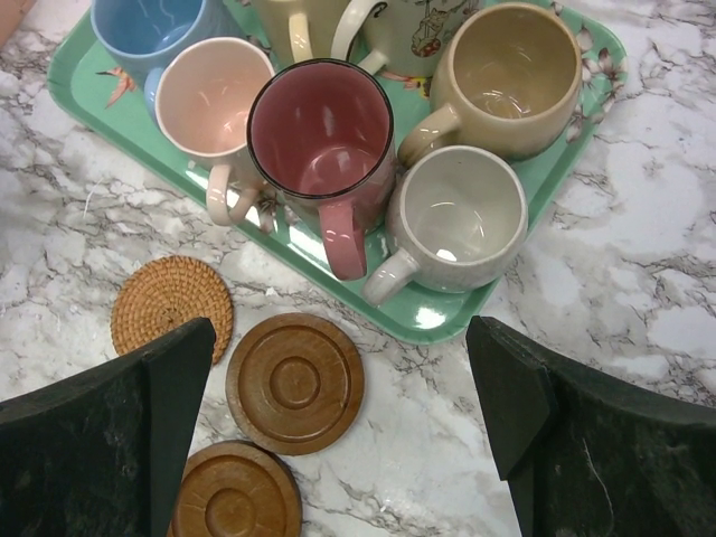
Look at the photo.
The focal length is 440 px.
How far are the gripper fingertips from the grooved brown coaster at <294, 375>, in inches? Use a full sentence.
The Euclidean distance from the gripper fingertips to the grooved brown coaster at <294, 375> is 8.4 inches.
